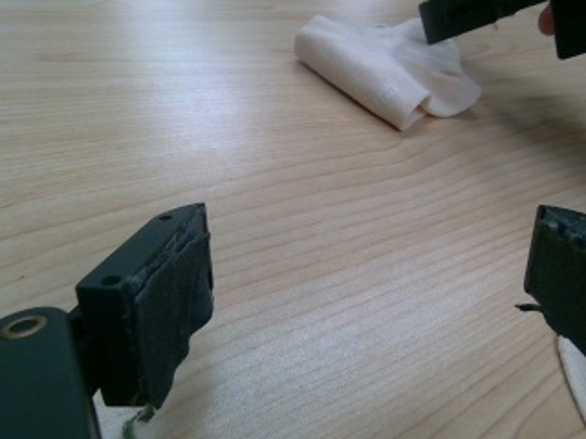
The range from the camera to the point at column 559, row 361 is 129 millimetres.
The range from the camera to the point at column 550, row 364 is 128 millimetres.
The range from the camera to the point at column 282, row 121 is 193 millimetres.
